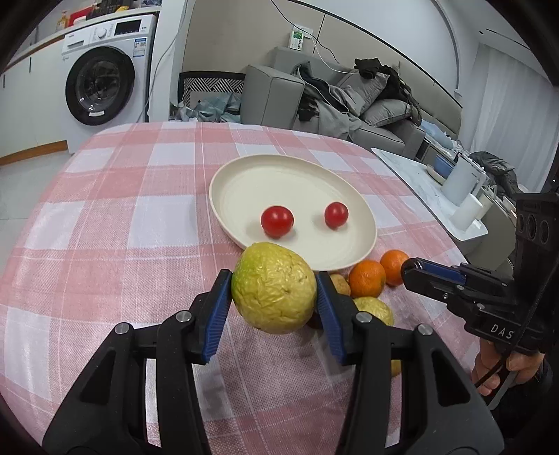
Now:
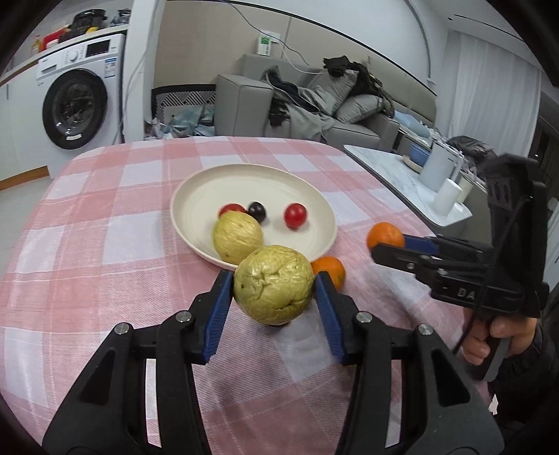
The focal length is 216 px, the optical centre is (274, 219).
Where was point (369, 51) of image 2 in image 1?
[399, 56]
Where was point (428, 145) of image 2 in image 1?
[452, 158]
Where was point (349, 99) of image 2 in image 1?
[378, 103]
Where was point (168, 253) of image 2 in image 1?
[203, 241]
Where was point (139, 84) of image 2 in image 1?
[167, 66]
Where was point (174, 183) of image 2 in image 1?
[208, 167]
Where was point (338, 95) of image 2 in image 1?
[367, 97]
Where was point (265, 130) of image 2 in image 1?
[293, 124]
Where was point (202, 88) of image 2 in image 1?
[231, 76]
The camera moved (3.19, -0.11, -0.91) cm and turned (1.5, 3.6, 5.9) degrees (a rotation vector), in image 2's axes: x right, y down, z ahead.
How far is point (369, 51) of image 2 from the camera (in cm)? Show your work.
Match in image 1: (399, 56)
Lens distortion: too large to triangulate
Depth by eye ≈ 156.4 cm
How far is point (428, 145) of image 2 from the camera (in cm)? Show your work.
Match in image 1: (452, 158)
Lens distortion: too large to triangulate
Depth by eye ≈ 103.5 cm
